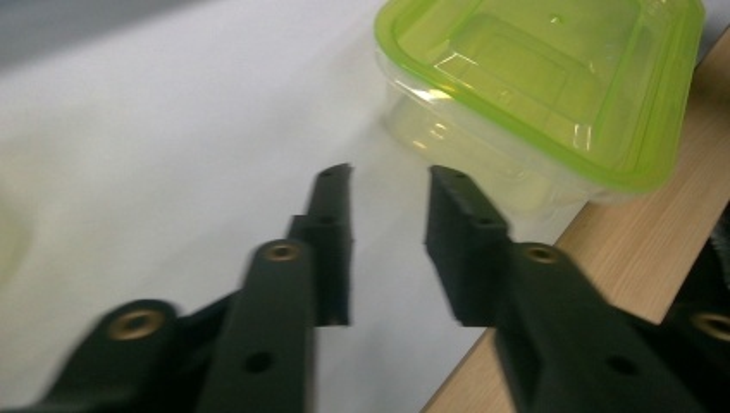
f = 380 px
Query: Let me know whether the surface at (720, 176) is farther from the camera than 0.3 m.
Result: No.
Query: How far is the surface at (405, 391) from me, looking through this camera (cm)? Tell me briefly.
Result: From the viewpoint of this photo, the surface at (405, 391) is 12.4 cm away.
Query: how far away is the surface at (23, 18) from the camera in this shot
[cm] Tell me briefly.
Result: The depth of the surface at (23, 18) is 16.7 cm.
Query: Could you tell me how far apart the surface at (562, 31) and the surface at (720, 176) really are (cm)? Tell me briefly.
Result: The surface at (562, 31) and the surface at (720, 176) are 12.2 cm apart.
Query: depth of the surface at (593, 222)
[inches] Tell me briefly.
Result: The surface at (593, 222) has a depth from the camera of 6.8 in.
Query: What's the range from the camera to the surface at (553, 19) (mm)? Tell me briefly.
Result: In camera coordinates, the surface at (553, 19) has a depth of 238 mm.
